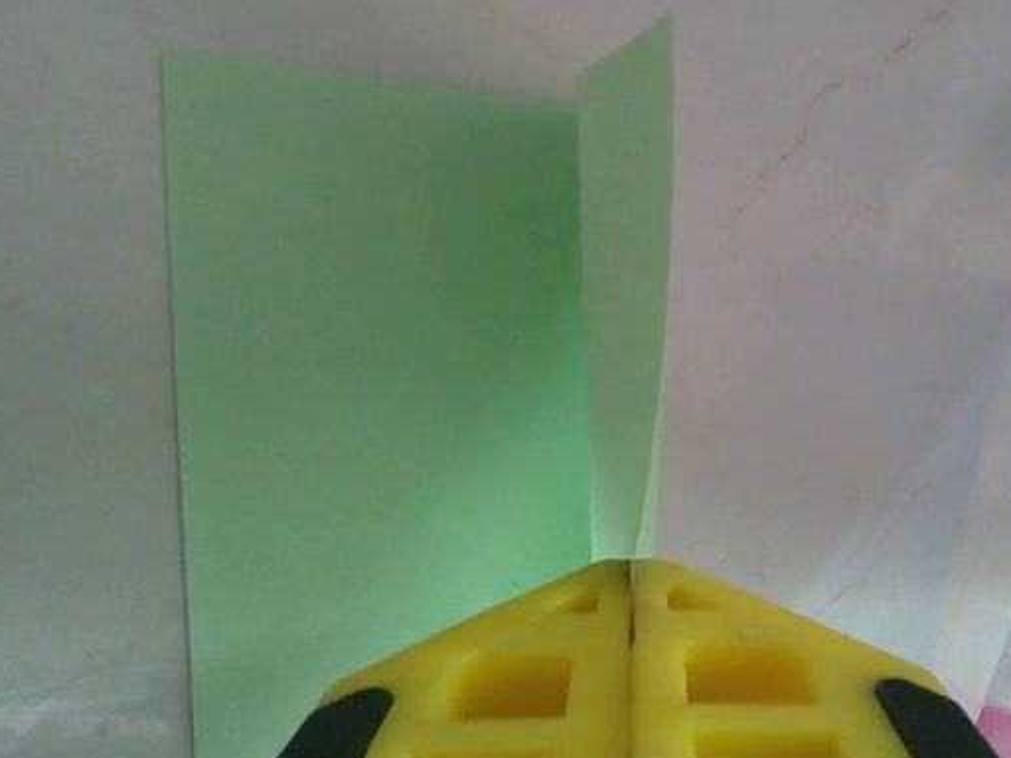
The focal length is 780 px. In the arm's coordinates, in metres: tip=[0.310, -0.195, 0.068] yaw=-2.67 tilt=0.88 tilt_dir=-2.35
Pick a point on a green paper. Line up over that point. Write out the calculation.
Green paper: at (376, 233)
Spot straight below the gripper: (393, 485)
Offset right in the image ≈ 0.000 m
Offset up in the image ≈ 0.042 m
Image right, in the arm's axes = (cos(yaw), sin(yaw)) = (cos(-2.67), sin(-2.67)) = (-0.891, -0.454)
Image up, in the arm's axes = (-sin(yaw), cos(yaw)) = (0.454, -0.891)
Move = offset right × image right + offset up × image up = 0.000 × (-0.891, -0.454) + 0.042 × (0.454, -0.891) = (0.019, -0.037) m
New position = tip + move = (0.310, -0.195) + (0.019, -0.037) = (0.329, -0.232) m
Distance to move = √(0.019² + (-0.037)²) = 0.042 m
Lined up already (within 0.02 m)? 0.042 ≥ 0.02, so no
